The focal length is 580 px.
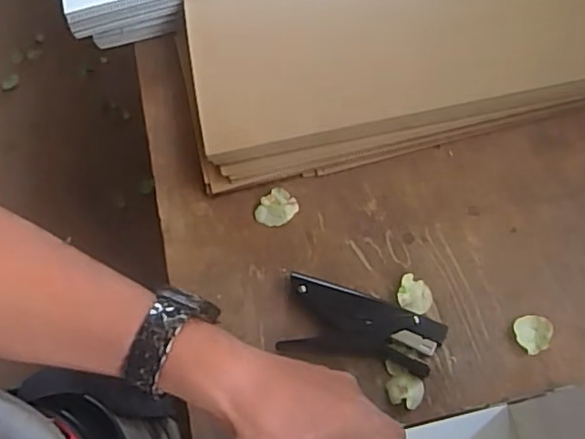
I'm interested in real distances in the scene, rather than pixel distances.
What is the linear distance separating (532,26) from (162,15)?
403 mm

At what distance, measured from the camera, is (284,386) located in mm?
333

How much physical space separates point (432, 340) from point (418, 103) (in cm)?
23.1

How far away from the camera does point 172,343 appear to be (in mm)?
319

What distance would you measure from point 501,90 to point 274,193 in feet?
0.82

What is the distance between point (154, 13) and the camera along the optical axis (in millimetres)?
664

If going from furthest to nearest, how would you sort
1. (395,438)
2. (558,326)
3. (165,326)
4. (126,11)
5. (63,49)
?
(63,49) → (126,11) → (558,326) → (395,438) → (165,326)

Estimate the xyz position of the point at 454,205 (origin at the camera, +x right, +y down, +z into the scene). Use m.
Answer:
(0.166, -0.014, 0.583)

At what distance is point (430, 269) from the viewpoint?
22.04 inches

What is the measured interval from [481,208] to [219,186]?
269 millimetres

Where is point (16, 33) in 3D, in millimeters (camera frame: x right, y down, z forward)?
(-745, -505, 1642)

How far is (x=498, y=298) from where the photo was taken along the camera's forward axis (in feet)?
1.78

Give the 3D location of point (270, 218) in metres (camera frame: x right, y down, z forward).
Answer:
(-0.022, -0.001, 0.597)

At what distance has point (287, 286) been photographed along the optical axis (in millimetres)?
570

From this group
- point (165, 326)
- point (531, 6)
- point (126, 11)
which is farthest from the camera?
point (126, 11)

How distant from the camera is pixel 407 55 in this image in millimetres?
603

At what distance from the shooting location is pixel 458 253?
0.57 meters

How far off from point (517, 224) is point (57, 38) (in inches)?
56.19

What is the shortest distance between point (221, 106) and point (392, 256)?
0.23m

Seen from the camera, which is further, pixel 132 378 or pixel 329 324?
pixel 329 324

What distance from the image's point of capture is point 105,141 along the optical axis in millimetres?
1531

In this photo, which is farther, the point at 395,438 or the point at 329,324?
the point at 329,324

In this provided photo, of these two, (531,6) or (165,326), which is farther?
(531,6)
